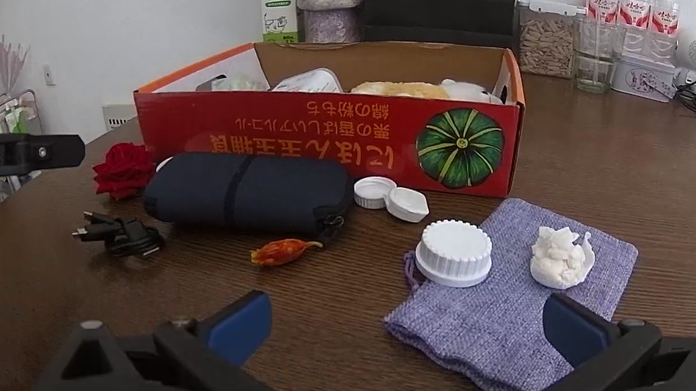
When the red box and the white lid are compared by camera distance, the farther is the red box.
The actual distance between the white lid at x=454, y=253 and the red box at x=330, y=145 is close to 13.5 centimeters.
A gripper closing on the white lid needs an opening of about 4.0 centimeters.
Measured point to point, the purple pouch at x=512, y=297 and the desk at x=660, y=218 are 16.1 centimeters apart.
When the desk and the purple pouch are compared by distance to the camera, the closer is the purple pouch.
